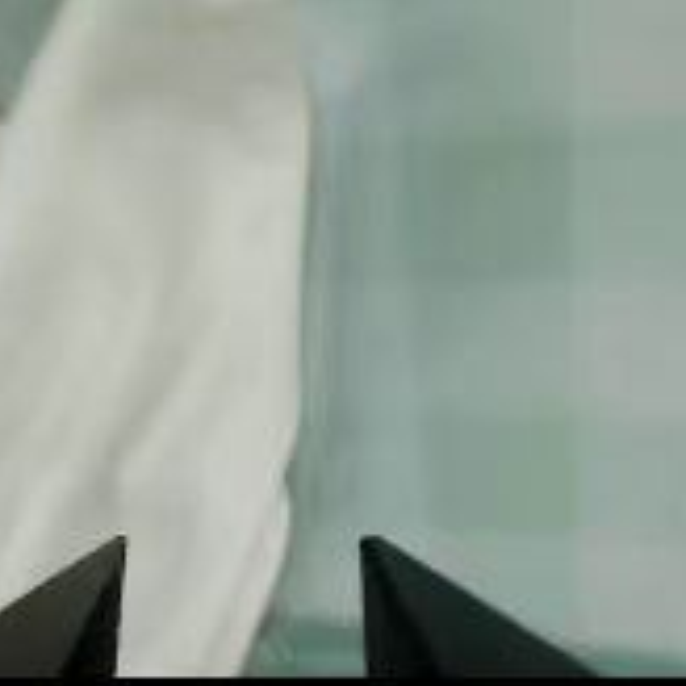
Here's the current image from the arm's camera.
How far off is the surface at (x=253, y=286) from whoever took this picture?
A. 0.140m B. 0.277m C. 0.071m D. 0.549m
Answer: B
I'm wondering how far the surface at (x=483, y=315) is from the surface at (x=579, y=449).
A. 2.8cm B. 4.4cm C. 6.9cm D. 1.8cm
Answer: B
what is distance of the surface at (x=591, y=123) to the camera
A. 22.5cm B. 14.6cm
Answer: A
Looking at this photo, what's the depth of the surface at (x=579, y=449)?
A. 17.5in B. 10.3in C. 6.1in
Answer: B
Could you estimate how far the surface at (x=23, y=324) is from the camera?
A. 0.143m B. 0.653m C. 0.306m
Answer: C
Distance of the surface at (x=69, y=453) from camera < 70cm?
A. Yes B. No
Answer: A
